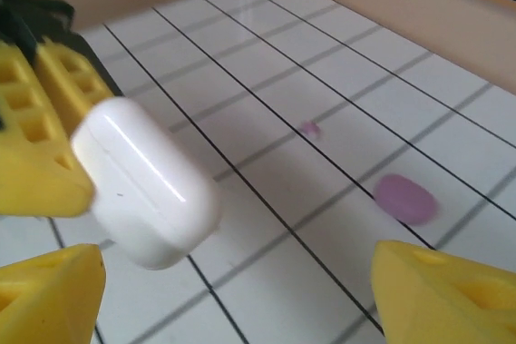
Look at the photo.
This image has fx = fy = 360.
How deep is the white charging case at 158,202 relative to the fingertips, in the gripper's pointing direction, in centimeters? 2.3 centimeters
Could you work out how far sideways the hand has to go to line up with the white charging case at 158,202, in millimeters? 25 millimeters left
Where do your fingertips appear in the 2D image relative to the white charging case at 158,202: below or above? below
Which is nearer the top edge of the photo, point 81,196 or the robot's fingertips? point 81,196
